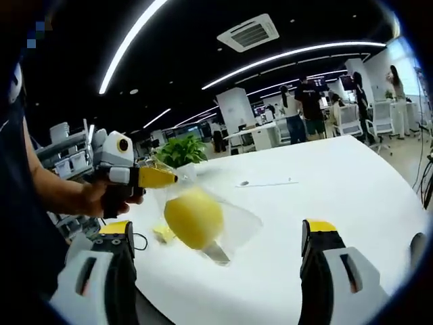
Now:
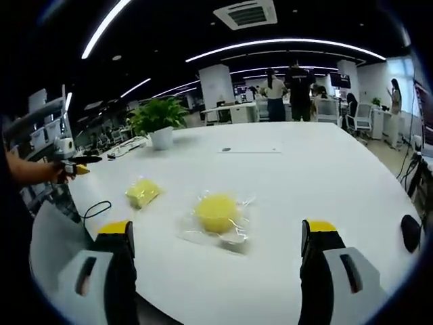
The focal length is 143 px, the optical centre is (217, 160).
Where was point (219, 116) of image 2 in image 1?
[242, 140]
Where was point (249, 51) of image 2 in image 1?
[260, 70]
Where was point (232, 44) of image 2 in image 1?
[242, 66]
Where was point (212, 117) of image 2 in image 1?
[236, 142]
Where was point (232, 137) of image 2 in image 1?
[250, 168]
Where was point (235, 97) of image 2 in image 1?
[256, 118]
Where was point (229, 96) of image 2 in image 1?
[249, 118]
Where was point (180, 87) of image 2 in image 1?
[202, 114]
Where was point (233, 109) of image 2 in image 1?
[254, 132]
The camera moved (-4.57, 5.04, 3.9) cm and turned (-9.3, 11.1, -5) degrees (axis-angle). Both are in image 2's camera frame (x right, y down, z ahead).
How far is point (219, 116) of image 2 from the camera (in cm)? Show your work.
In image 1: (242, 140)
Lens distortion: small
Corrected for the turn = (242, 140) rotated by (9.3, -11.1, 5) degrees = (217, 117)
Parallax in x = 217 - 219 = -2 px, too small to triangulate
Depth ~ 429.4 cm
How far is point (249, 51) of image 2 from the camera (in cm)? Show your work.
In image 1: (260, 70)
Lens distortion: too large to triangulate
Depth ~ 355.9 cm
